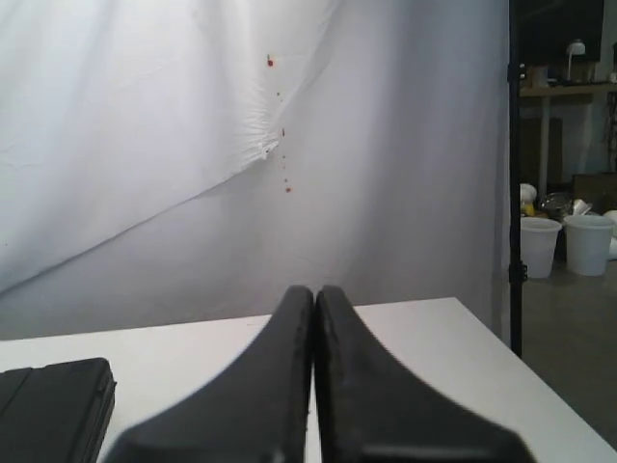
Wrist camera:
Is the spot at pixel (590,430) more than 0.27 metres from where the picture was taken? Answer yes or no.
Yes.
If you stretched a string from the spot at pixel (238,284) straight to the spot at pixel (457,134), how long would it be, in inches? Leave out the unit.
21.6
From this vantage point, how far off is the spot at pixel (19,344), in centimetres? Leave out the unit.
65.2
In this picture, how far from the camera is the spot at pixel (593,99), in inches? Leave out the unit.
143.6
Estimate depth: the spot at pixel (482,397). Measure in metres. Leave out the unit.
0.507
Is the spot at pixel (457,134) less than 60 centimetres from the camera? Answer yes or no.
No.
